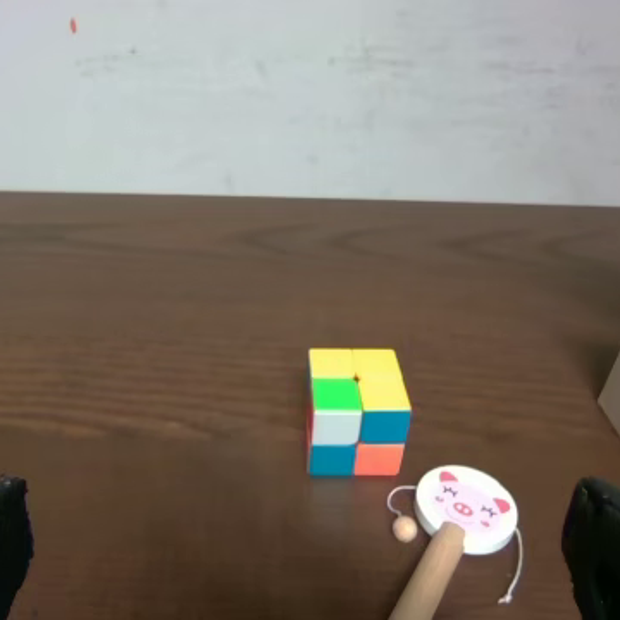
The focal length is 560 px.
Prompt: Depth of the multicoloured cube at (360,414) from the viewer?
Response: Close to 0.279 m.

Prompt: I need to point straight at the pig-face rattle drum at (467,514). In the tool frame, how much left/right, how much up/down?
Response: In the gripper's frame, pointing the fingers straight at the pig-face rattle drum at (467,514) calls for a shift of 0.087 m right and 0.139 m down.

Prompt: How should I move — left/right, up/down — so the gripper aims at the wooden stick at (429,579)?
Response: 0.061 m right and 0.142 m down, then it's aligned.

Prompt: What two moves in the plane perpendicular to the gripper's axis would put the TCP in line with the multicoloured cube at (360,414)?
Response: The alignment correction needed for the multicoloured cube at (360,414) in the gripper's own frame is 0.035 m right and 0.097 m down.

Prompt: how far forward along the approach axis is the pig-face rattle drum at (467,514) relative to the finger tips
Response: 0.132 m ahead.

